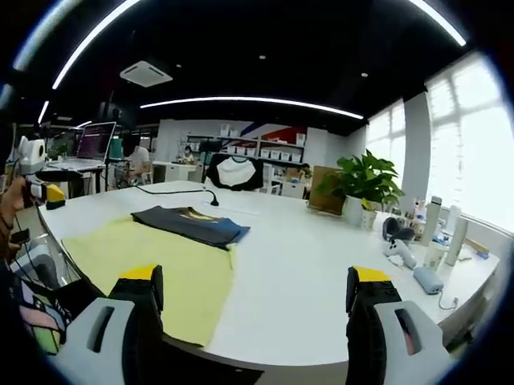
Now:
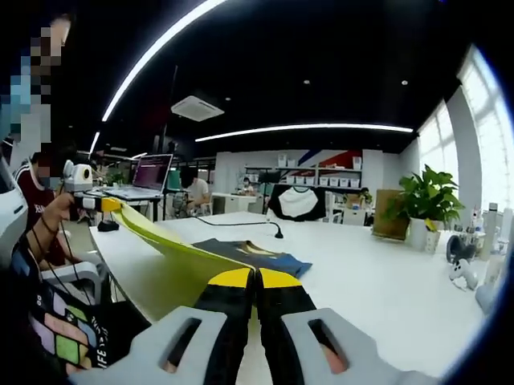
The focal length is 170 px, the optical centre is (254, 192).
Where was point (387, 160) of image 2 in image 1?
[331, 140]
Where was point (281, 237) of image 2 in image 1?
[217, 204]
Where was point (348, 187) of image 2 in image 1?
[289, 161]
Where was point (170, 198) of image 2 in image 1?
[112, 168]
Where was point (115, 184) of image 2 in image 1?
[59, 157]
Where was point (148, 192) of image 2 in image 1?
[91, 162]
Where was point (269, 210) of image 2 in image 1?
[207, 179]
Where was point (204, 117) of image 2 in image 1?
[152, 83]
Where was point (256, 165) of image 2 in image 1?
[198, 134]
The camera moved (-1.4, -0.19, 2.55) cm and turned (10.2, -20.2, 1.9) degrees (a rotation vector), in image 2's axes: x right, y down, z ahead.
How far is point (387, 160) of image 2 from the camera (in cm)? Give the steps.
Same point in image 1: (331, 140)
Lens distortion: too large to triangulate
Estimated depth ~ 398.6 cm
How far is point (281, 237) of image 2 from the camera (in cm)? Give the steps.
Same point in image 1: (217, 204)
Lens distortion: small
With the camera's turn undone = (217, 204) rotated by (-10.2, 20.2, -1.9) degrees = (279, 235)
Parallax in x = 279 - 281 = -2 px, too small to triangulate
Estimated depth ~ 67.7 cm
